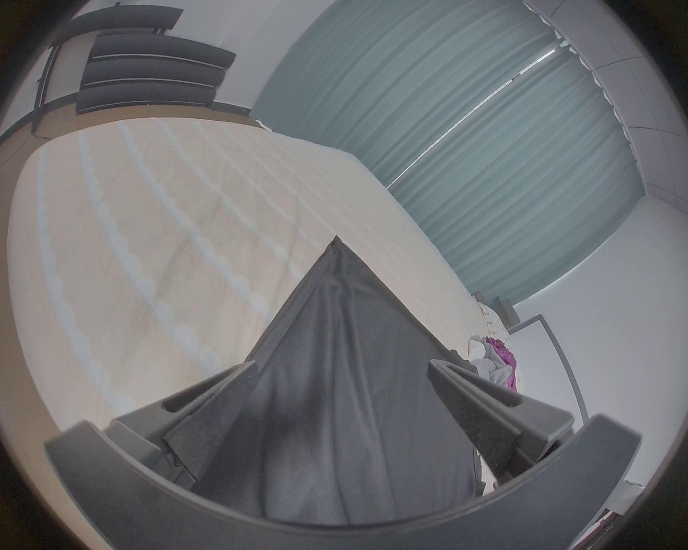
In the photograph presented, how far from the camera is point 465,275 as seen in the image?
5.100ft

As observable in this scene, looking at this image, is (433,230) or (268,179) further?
(433,230)

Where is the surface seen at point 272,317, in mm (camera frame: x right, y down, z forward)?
(-77, 45, 189)

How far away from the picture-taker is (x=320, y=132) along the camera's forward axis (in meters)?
1.390

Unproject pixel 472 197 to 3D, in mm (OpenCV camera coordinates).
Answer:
(1022, -616, 1228)

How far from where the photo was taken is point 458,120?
99.0 centimetres

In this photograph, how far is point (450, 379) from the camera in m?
0.069

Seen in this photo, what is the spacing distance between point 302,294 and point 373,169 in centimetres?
150.2

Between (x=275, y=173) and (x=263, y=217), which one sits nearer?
(x=263, y=217)

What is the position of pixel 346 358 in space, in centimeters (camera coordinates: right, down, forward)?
(0.3, 10.2, 21.5)

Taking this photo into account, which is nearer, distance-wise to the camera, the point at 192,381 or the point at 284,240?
the point at 192,381

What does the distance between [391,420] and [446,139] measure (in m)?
1.668

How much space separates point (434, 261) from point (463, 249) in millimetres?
798

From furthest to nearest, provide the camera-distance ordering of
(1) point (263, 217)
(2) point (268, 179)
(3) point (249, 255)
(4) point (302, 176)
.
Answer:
(4) point (302, 176) > (2) point (268, 179) > (1) point (263, 217) > (3) point (249, 255)

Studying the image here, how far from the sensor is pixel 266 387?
140mm

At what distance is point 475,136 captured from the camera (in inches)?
39.41

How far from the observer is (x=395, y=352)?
28.7cm

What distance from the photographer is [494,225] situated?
4.117 feet

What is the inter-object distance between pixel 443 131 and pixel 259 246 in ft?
5.245

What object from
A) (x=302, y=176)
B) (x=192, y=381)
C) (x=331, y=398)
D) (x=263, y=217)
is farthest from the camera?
(x=302, y=176)

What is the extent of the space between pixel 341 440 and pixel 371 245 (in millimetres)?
399

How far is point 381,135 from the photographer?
1.251 m

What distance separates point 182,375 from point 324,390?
13.2 cm
